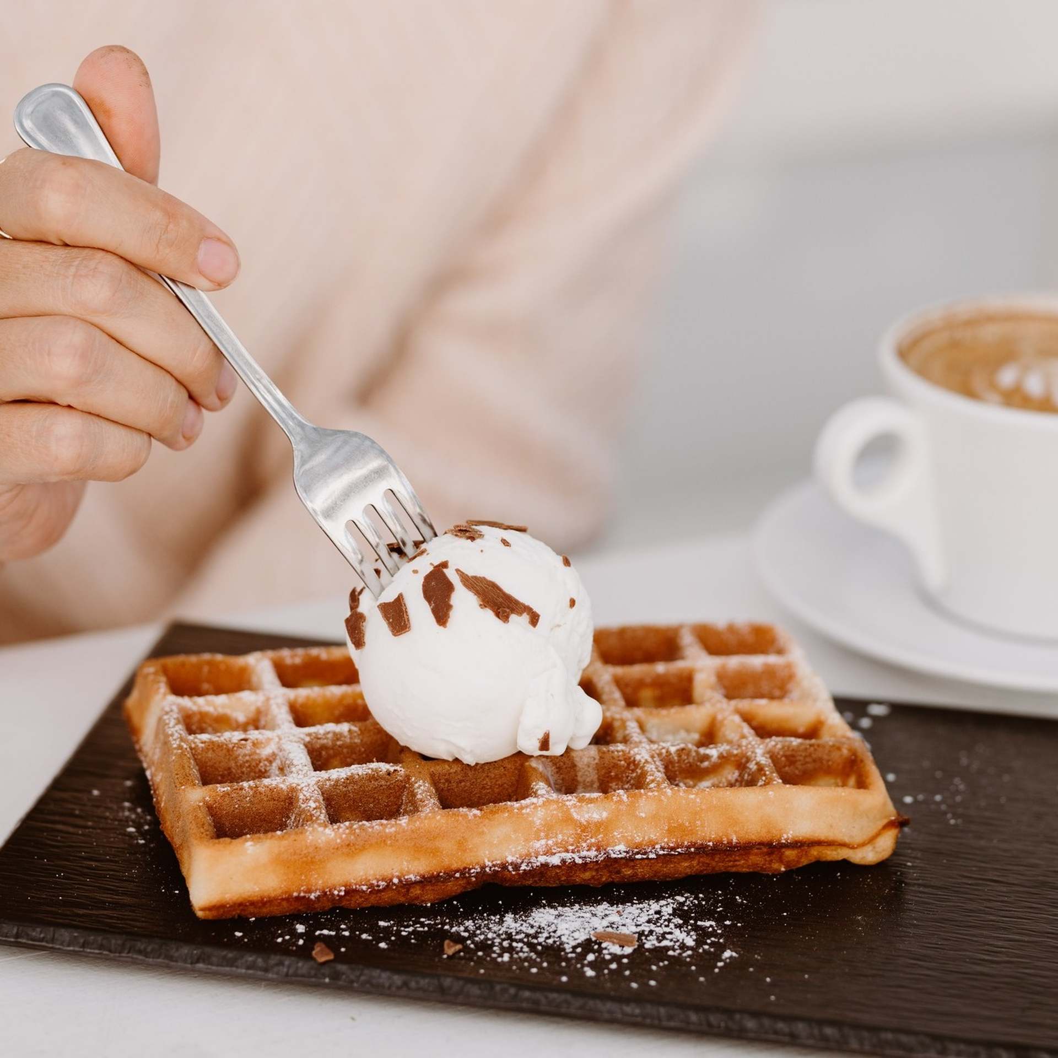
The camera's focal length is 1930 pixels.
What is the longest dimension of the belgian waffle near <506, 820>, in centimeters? 17.0 cm.
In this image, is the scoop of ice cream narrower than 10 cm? Yes.
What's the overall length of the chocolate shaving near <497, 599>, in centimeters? 2.2 cm.
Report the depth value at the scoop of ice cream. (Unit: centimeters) 44.5 cm.
